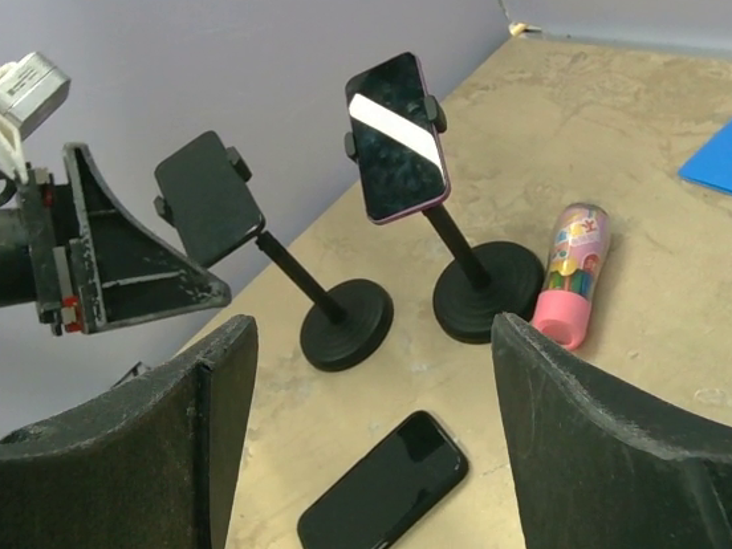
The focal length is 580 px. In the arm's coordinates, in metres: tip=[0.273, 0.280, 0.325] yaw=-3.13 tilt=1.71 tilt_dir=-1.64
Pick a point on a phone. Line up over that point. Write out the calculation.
Phone: at (410, 468)
Going straight down, the gripper lands: below the picture
Error right in the picture ≈ -0.138 m
Error up in the picture ≈ 0.135 m
Picture right, in the arm's axes = (cos(yaw), sin(yaw)) = (cos(-3.13), sin(-3.13)) = (-1.000, -0.012)
Picture up, in the arm's axes = (-sin(yaw), cos(yaw)) = (0.012, -1.000)
Move = error right * picture right + error up * picture up = -0.138 * (-1.000, -0.012) + 0.135 * (0.012, -1.000) = (0.140, -0.133) m
New position = tip + move = (0.273, 0.280) + (0.140, -0.133) = (0.413, 0.147) m
Distance to move = sqrt(0.140^2 + (-0.133)^2) = 0.193 m
Lined up before moving (within 0.02 m)? 0.193 >= 0.02, so no
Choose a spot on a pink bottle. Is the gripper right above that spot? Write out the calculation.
Pink bottle: at (578, 252)
Going straight down, the gripper lands: below the picture
Error right in the picture ≈ 0.045 m
Error up in the picture ≈ 0.261 m
Picture right, in the arm's axes = (cos(yaw), sin(yaw)) = (cos(-3.13), sin(-3.13)) = (-1.000, -0.012)
Picture up, in the arm's axes = (-sin(yaw), cos(yaw)) = (0.012, -1.000)
Move = error right * picture right + error up * picture up = 0.045 * (-1.000, -0.012) + 0.261 * (0.012, -1.000) = (-0.042, -0.262) m
New position = tip + move = (0.273, 0.280) + (-0.042, -0.262) = (0.231, 0.018) m
Distance to move = sqrt((-0.042)^2 + (-0.262)^2) = 0.265 m
Lined up (within 0.02 m)? 0.265 >= 0.02, so no
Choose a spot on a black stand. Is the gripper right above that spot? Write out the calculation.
Black stand: at (203, 175)
Going straight down, the gripper lands: below the picture
Error right in the picture ≈ -0.219 m
Error up in the picture ≈ 0.331 m
Picture right, in the arm's axes = (cos(yaw), sin(yaw)) = (cos(-3.13), sin(-3.13)) = (-1.000, -0.012)
Picture up, in the arm's axes = (-sin(yaw), cos(yaw)) = (0.012, -1.000)
Move = error right * picture right + error up * picture up = -0.219 * (-1.000, -0.012) + 0.331 * (0.012, -1.000) = (0.223, -0.328) m
New position = tip + move = (0.273, 0.280) + (0.223, -0.328) = (0.496, -0.048) m
Distance to move = sqrt(0.223^2 + (-0.328)^2) = 0.397 m
Lined up (within 0.02 m)? 0.397 >= 0.02, so no
